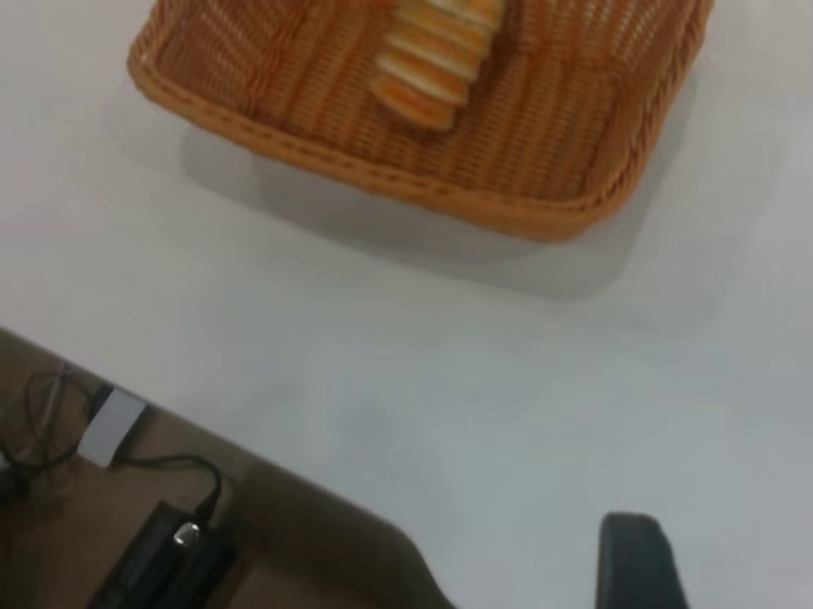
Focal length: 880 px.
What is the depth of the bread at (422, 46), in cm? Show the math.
Physical size ≈ 5.7 cm
Opposite edges: (389, 32), (479, 70)
Size in pixels = √((479 − 389)² + (70 − 32)²) = 98 px
Depth = focal length × physical size / size in pixels = 880 × 5.7 / 98 = 51.2 cm
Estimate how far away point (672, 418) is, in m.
0.49
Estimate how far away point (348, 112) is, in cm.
56.4
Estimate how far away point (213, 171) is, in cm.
56.7
